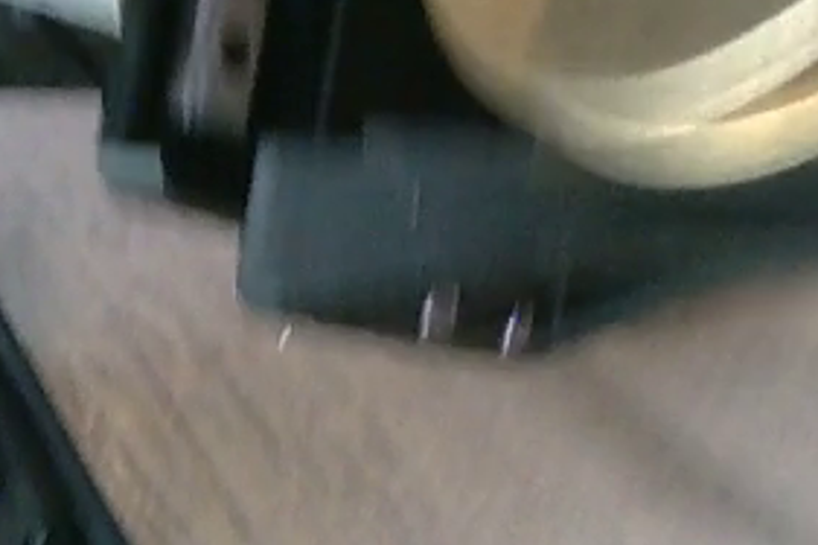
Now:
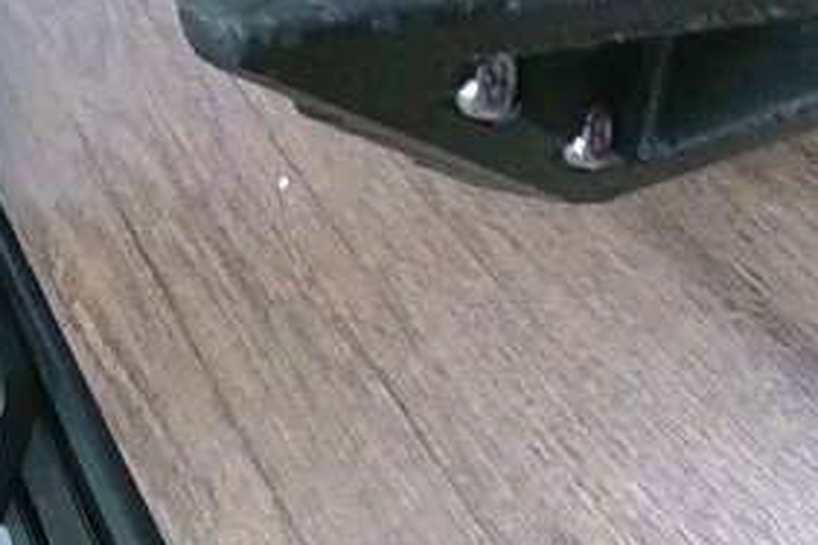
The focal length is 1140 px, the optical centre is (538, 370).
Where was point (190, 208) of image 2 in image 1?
[207, 361]
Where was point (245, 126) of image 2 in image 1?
hidden
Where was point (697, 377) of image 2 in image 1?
[613, 476]
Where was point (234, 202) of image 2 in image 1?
[244, 355]
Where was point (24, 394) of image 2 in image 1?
[61, 531]
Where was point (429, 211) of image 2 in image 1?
[404, 363]
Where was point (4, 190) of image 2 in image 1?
[37, 351]
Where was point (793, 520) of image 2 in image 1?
out of view
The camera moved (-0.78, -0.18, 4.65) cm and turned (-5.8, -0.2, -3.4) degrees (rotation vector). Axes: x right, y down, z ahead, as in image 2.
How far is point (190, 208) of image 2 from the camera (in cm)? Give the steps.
In image 1: (207, 361)
Lens distortion: small
With the camera's turn undone = (207, 361) rotated by (5.8, 0.2, 3.4) degrees = (214, 226)
Parallax in x = 214 − 190 = 24 px
Pixels from centre = 214 − 538 = -324 px
Depth = (focal length × move right − pixels from centre × move ahead) / parallax = (1140 × (-0.78) − (-324) × 4.65) / 24 = (-889.2 − (-1506.6)) / 24 = 617.4 / 24 = 25.7 cm
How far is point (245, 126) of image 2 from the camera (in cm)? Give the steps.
In image 1: hidden, so can't triangulate
Depth by eye ≈ 23.8 cm
